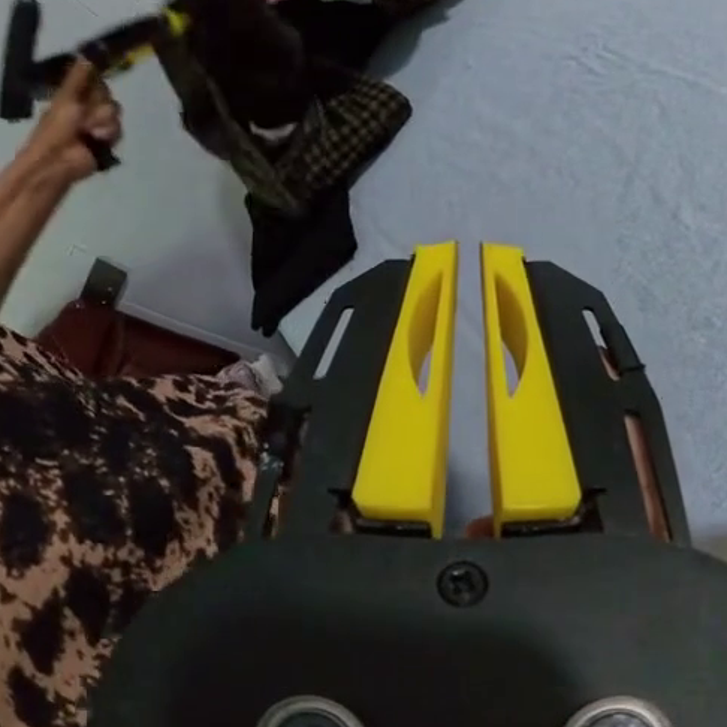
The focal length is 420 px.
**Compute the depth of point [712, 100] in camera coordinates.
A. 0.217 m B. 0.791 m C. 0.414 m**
A

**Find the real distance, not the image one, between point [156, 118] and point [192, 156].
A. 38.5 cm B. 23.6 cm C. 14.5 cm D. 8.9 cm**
C

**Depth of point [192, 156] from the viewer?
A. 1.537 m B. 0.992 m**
B

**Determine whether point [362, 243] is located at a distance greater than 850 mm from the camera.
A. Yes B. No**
B

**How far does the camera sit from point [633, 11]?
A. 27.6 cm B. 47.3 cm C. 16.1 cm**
A

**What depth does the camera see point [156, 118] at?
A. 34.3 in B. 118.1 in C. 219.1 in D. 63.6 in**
A

